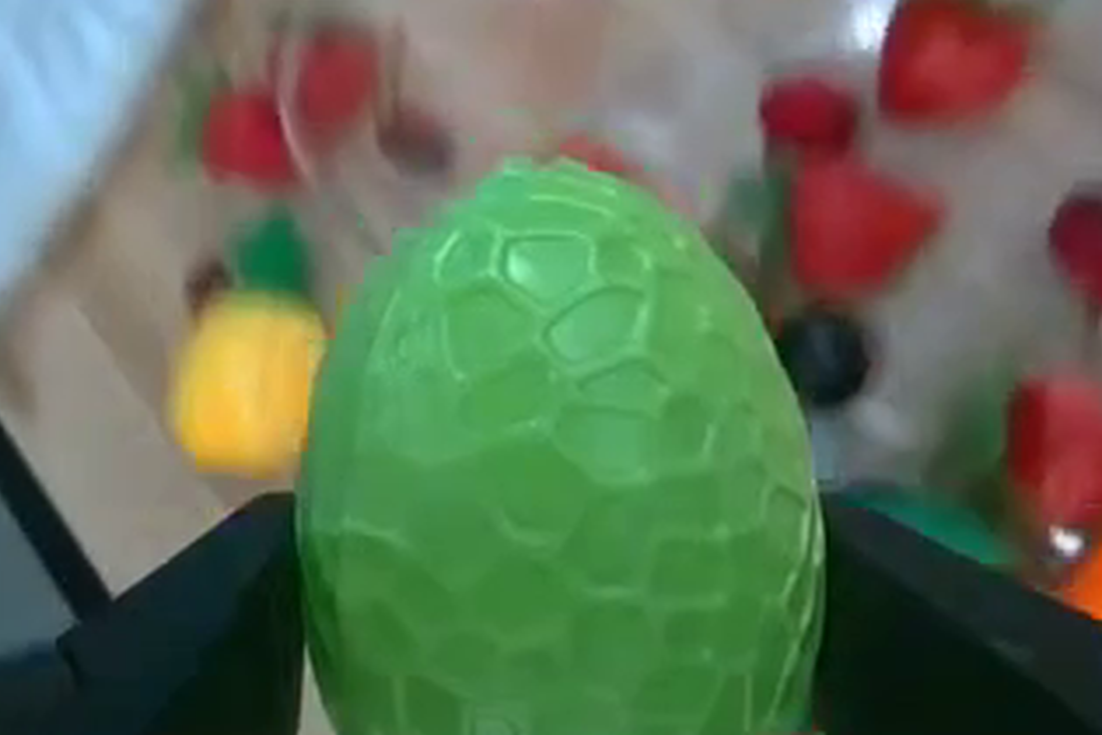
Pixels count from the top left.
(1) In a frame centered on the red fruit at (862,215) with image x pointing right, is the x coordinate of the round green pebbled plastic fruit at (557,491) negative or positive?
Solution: negative
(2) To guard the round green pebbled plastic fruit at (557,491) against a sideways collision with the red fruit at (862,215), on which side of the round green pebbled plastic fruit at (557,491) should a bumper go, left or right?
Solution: right
